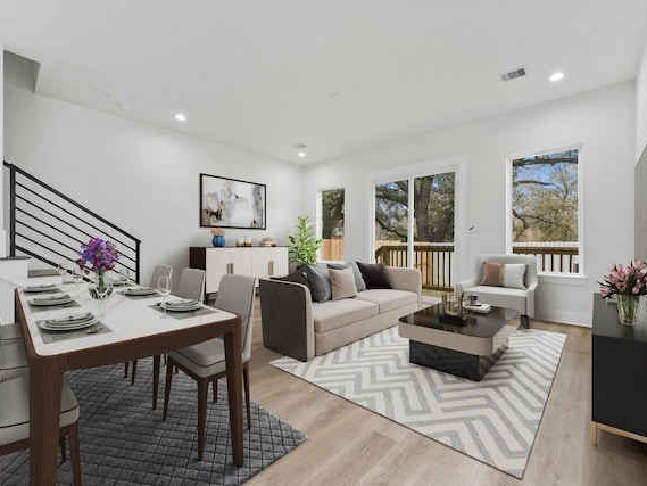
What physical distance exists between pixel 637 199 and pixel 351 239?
437cm

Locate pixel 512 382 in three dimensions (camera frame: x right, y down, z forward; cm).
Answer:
(141, 104, 240)

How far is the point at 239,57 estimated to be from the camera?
3207 millimetres

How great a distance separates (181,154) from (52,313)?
14.0ft

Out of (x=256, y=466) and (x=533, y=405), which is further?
(x=533, y=405)

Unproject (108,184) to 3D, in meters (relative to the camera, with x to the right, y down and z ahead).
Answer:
(-3.06, -0.83, 4.79)

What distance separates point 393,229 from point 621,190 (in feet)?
10.4

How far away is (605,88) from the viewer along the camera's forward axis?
370 centimetres

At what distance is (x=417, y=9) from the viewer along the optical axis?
2.50m

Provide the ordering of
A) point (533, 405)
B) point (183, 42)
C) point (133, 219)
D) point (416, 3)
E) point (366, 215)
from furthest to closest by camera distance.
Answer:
point (366, 215) → point (133, 219) → point (183, 42) → point (416, 3) → point (533, 405)

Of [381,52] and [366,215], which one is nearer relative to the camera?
[381,52]

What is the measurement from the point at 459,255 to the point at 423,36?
3107mm

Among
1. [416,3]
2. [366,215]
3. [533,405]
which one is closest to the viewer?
[533,405]

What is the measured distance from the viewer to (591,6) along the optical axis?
2423mm

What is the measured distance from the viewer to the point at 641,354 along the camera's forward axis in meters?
1.54

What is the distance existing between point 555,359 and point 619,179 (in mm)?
2331

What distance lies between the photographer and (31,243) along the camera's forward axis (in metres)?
4.18

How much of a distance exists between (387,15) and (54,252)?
4685 millimetres

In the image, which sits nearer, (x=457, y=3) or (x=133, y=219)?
(x=457, y=3)

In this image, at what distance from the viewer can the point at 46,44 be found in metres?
3.08

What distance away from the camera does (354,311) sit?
3.27 metres

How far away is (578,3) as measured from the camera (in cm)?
240

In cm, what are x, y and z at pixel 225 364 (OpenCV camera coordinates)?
(-49, 62, 168)
